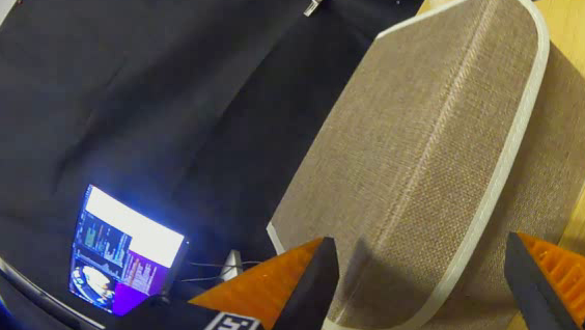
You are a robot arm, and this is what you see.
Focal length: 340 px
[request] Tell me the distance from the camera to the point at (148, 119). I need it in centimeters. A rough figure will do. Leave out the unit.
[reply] 99
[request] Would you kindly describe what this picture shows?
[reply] A gripper with orange and black fingers is near a brown woven fabric object with pale edging, with black cloth and a glowing screen in the background.
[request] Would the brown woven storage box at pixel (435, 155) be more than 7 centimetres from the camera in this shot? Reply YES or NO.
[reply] YES
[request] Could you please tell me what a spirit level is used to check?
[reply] A spirit level is used to check whether a surface is perfectly horizontal or vertical.
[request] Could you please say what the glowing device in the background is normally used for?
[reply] It is normally used for displaying information and images from a computer.
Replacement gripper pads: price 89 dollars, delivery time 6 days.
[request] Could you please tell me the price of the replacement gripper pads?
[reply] The replacement gripper pads cost 89 dollars.
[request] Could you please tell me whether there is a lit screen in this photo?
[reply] Yes, there is a lit screen at the lower left.
